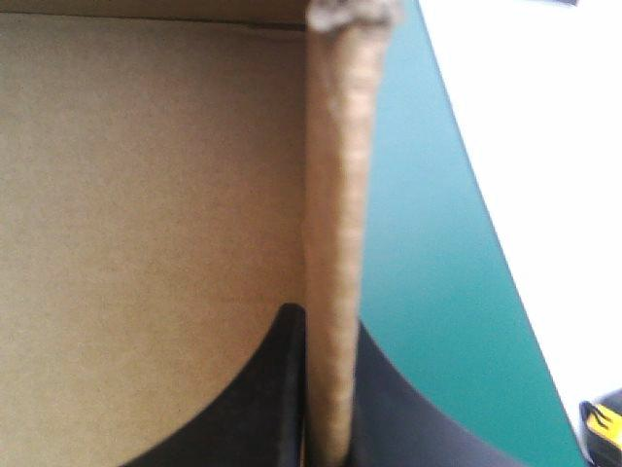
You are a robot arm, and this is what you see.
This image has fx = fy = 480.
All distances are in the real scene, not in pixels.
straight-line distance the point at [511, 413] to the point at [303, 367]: 218 mm
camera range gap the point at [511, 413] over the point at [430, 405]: 186 mm
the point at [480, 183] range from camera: 251 mm
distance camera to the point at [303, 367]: 93 mm
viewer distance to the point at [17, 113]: 186 mm
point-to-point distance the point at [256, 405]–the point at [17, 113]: 167 mm
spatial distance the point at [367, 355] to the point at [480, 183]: 182 mm
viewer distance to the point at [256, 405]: 75 mm
